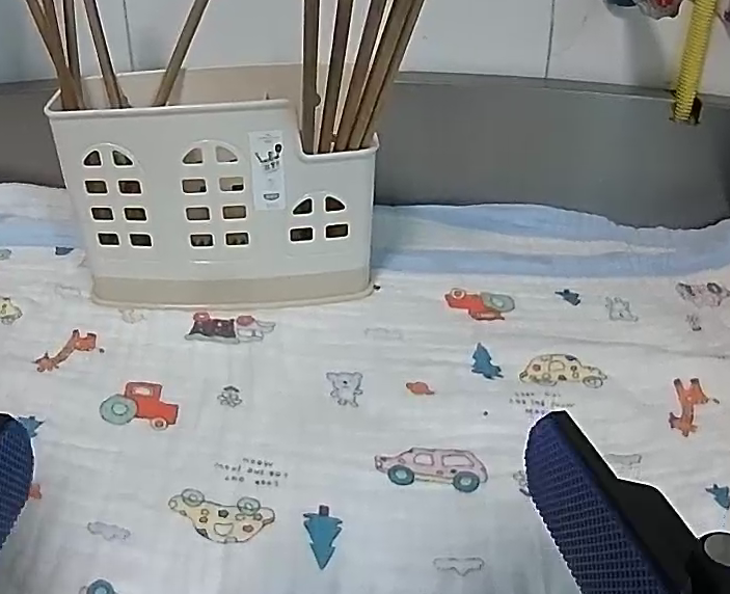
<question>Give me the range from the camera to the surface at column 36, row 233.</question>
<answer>Roughly 46.7 centimetres</answer>
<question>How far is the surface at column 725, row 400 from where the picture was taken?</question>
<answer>Roughly 35.0 centimetres</answer>
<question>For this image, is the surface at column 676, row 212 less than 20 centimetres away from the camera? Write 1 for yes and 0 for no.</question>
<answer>0</answer>
